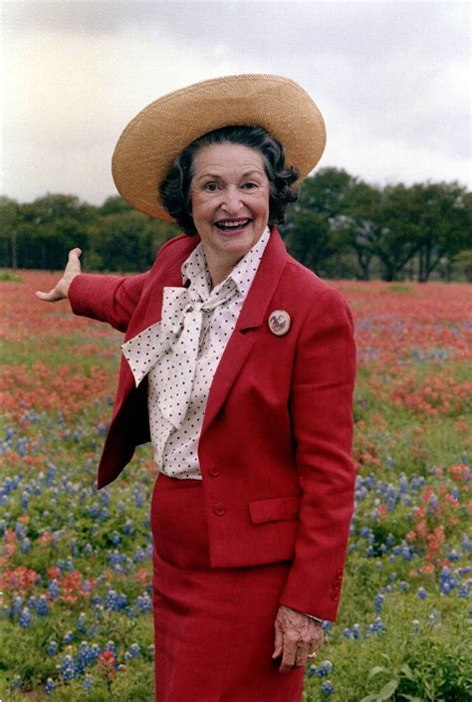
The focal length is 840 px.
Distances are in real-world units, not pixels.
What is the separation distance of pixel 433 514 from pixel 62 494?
2.27 meters

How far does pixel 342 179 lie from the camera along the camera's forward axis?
29.9m

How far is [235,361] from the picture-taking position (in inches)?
88.8

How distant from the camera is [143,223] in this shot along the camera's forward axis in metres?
14.4

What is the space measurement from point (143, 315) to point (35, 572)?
7.45 feet

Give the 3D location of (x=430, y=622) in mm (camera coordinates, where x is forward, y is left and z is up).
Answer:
(3330, -771, -1076)

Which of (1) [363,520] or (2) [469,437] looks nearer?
(1) [363,520]

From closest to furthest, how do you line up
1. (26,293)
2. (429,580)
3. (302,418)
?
(302,418) → (429,580) → (26,293)

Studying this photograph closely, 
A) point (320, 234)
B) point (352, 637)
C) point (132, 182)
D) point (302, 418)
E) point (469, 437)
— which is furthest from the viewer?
point (320, 234)

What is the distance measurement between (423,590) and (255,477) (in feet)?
6.65

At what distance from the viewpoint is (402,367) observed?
27.7ft

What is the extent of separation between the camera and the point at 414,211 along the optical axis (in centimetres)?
2575

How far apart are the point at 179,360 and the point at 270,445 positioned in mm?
361

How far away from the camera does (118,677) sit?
3438 mm

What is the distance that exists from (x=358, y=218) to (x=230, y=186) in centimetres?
2980

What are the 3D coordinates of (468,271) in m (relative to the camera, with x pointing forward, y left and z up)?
(21.61, -5.97, 2.05)

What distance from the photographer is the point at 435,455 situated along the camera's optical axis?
243 inches

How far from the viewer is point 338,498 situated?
222 centimetres

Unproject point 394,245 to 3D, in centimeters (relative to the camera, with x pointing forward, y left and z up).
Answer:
(2909, -549, 365)

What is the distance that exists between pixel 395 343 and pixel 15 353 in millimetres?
4218

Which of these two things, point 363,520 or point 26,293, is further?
point 26,293

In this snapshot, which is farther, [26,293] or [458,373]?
[26,293]

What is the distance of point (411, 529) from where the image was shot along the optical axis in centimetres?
500
